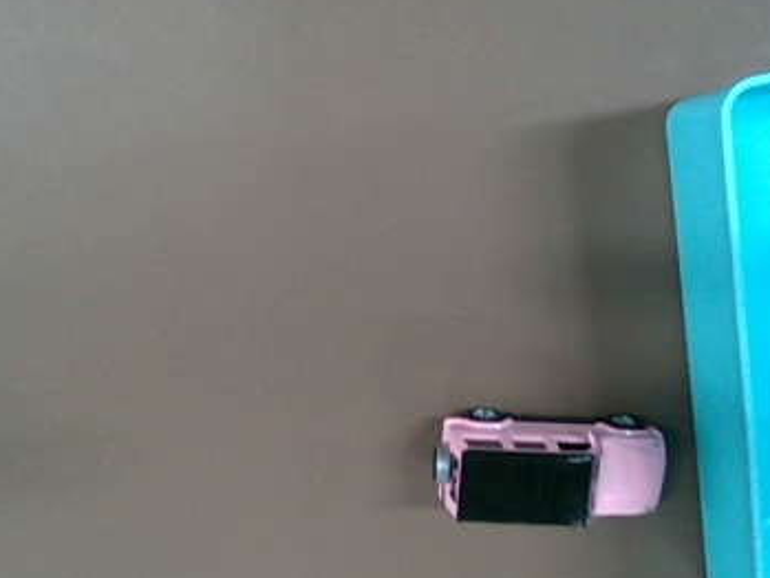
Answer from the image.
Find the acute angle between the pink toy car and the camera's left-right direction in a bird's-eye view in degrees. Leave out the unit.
3
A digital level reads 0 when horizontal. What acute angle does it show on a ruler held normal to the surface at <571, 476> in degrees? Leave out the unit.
87
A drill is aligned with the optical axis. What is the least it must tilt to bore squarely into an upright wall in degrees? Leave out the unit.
78
